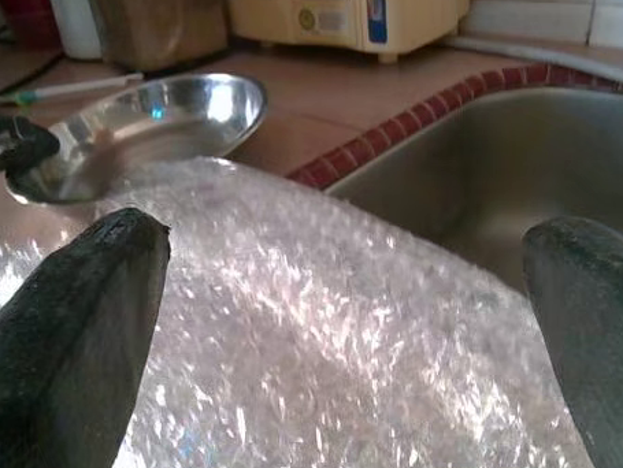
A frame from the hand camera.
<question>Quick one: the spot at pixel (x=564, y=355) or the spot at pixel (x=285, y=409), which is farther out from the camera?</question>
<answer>the spot at pixel (x=285, y=409)</answer>
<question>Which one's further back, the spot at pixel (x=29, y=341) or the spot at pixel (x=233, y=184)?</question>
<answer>the spot at pixel (x=233, y=184)</answer>
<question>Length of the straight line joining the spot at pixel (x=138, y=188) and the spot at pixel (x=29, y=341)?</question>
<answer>roughly 20.5 cm</answer>
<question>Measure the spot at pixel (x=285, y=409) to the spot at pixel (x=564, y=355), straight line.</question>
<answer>roughly 9.0 cm</answer>
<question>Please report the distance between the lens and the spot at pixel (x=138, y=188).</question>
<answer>roughly 25.8 cm</answer>
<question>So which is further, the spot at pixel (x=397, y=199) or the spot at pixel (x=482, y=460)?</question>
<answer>the spot at pixel (x=397, y=199)</answer>
